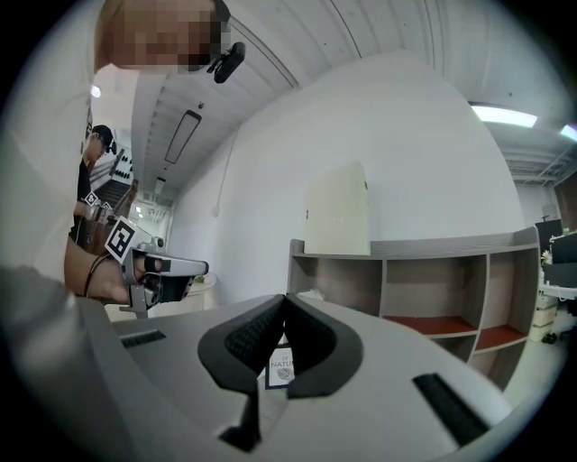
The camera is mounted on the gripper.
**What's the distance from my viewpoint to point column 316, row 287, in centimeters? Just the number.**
54.6

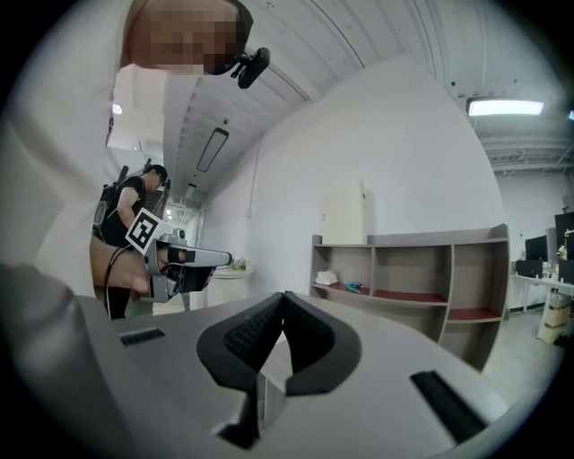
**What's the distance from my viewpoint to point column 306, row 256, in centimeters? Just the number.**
91.9

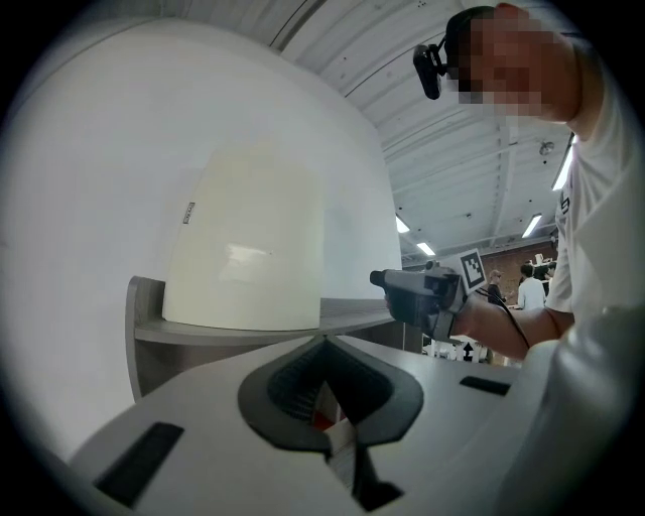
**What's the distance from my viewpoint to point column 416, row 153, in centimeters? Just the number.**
148.7

